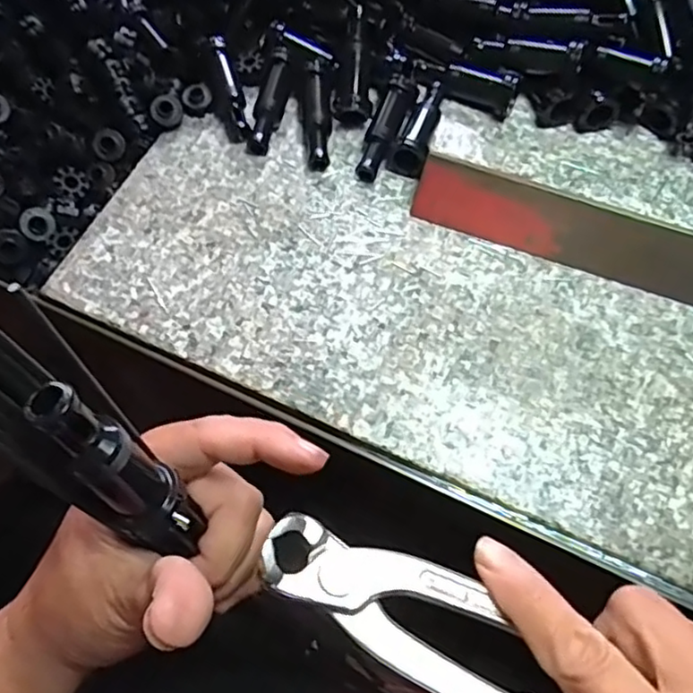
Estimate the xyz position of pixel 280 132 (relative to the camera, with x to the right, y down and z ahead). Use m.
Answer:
(-0.041, -0.133, 0.400)

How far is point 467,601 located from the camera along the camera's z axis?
8.21 inches

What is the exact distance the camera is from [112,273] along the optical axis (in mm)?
356

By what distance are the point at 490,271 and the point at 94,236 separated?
224 mm

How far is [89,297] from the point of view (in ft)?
1.145

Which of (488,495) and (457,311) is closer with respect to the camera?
(488,495)

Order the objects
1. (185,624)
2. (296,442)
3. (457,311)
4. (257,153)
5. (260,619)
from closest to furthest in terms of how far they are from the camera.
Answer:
(185,624) < (296,442) < (457,311) < (257,153) < (260,619)

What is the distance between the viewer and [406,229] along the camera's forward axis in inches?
14.64

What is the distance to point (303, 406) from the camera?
1.064 ft

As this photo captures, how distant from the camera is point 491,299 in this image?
13.90 inches

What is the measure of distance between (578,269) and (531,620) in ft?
0.728

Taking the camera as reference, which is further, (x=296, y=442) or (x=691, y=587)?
(x=691, y=587)

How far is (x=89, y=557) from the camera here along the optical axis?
218mm

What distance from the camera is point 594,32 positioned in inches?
15.03

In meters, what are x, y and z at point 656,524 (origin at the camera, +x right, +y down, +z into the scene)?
(0.146, 0.083, 0.303)

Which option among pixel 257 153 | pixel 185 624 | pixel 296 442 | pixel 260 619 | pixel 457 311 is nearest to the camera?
pixel 185 624

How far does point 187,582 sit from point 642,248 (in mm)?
293

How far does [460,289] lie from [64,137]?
0.246 m

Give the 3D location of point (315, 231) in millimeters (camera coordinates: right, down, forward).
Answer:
(-18, -66, 370)

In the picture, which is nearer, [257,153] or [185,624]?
[185,624]

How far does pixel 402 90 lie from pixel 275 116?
79 mm

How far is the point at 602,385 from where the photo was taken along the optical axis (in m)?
0.333

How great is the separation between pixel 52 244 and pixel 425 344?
8.64 inches
